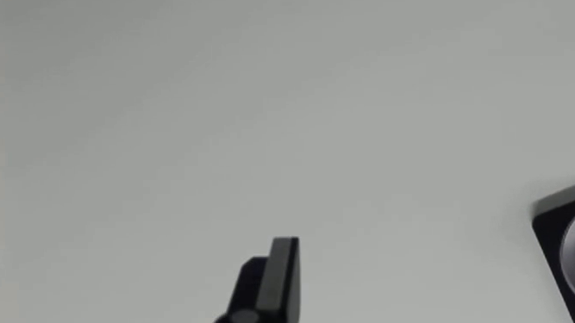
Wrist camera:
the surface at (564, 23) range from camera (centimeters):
41
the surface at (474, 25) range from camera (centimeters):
44
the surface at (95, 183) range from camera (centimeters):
59
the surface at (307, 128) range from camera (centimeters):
49
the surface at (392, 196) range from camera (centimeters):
43
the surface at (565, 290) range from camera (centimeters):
34
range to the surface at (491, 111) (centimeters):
41
